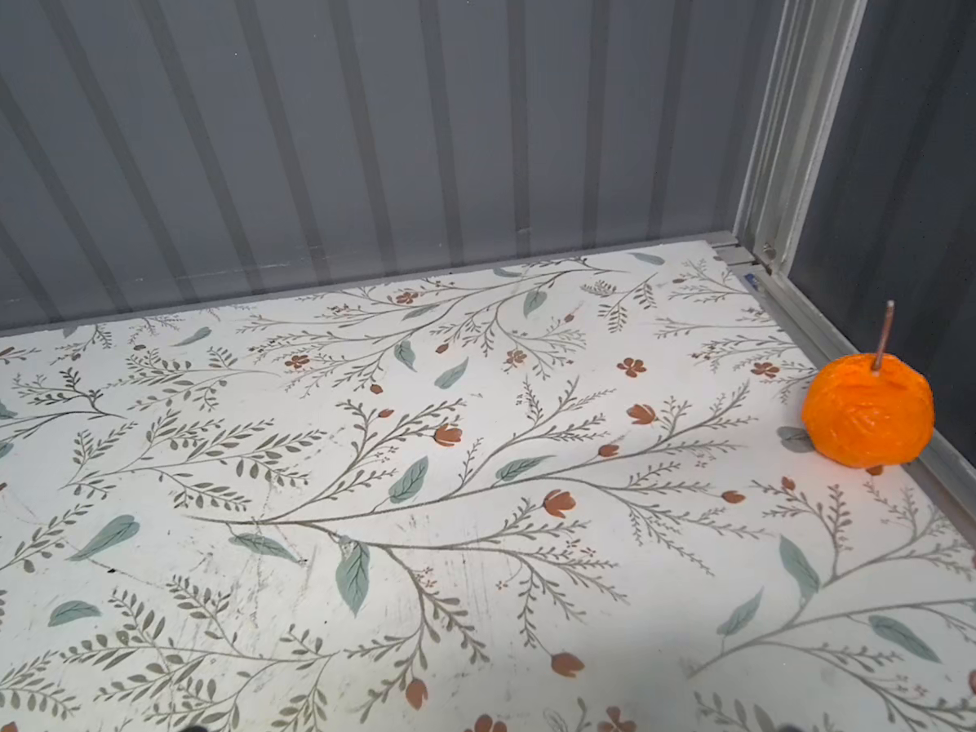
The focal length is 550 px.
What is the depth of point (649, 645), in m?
0.21
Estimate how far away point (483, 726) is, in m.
0.20
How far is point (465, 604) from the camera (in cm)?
22.9
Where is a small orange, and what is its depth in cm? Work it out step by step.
Pixel: (865, 410)
Edge pixels: (860, 354), (874, 466)
Size in pixels = √((874 − 860)² + (466 − 354)²) = 113 px
Actual size ≈ 4.8 cm
Distance from the camera = focal length × actual size ÷ size in pixels = 550 × 4.8 ÷ 113 = 23.4 cm
